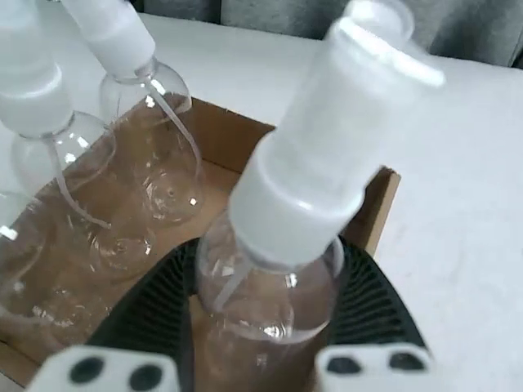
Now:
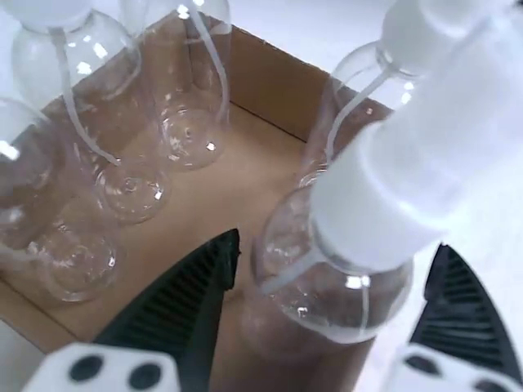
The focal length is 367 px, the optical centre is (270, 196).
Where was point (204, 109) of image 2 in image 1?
[182, 171]
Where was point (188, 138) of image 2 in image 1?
[171, 197]
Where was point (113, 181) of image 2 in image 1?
[106, 244]
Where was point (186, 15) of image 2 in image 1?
[153, 104]
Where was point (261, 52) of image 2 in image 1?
[227, 117]
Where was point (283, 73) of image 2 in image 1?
[248, 133]
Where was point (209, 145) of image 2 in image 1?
[191, 201]
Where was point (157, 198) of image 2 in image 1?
[147, 253]
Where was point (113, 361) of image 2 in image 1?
on the gripper
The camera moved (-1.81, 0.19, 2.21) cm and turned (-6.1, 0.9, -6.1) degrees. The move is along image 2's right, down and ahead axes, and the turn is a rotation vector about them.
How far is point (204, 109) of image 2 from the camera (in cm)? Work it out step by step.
Match in image 1: (182, 171)
Lens distortion: small
With the camera's turn undone = (182, 171) rotated by (6.1, -0.9, 6.1) degrees = (180, 121)
Parallax in x = 180 − 204 = -24 px
Pixels from centre = 180 − 270 = -90 px
Depth = (focal length × move right − pixels from centre × move ahead) / parallax = (367 × (-1.81) − (-90) × 2.21) / (-24) = (-664.27 − (-198.9)) / (-24) = -465.37 / (-24) = 19.4 cm
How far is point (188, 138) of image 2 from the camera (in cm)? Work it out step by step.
Match in image 1: (171, 197)
Lens distortion: small
With the camera's turn undone = (171, 197) rotated by (6.1, -0.9, 6.1) degrees = (167, 147)
Parallax in x = 167 − 188 = -21 px
Pixels from centre = 167 − 270 = -103 px
Depth = (focal length × move right − pixels from centre × move ahead) / parallax = (367 × (-1.81) − (-103) × 2.21) / (-21) = (-664.27 − (-227.63)) / (-21) = -436.64 / (-21) = 20.8 cm
